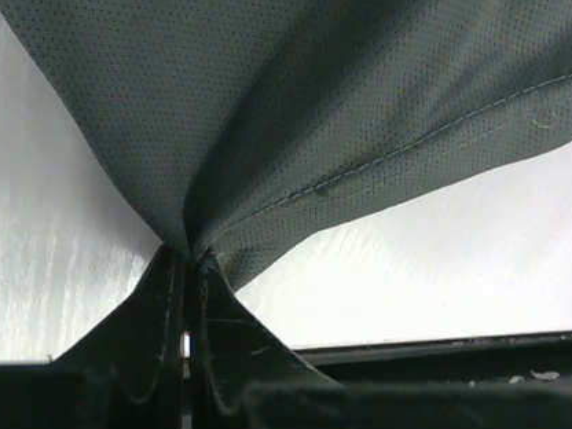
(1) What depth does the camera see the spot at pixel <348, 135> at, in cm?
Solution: 13.7 cm
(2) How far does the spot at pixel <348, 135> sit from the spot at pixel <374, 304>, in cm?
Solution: 7.5 cm
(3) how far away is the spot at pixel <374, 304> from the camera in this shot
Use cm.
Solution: 19.4 cm
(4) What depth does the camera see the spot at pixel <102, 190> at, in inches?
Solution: 5.0 in
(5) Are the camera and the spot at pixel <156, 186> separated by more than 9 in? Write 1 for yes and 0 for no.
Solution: 0
